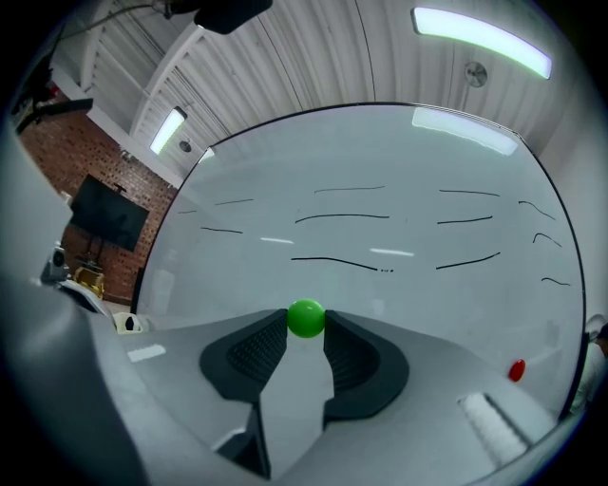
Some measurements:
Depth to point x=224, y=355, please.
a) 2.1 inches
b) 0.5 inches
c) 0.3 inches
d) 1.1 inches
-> a
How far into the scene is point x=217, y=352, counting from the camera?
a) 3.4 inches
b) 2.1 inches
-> b
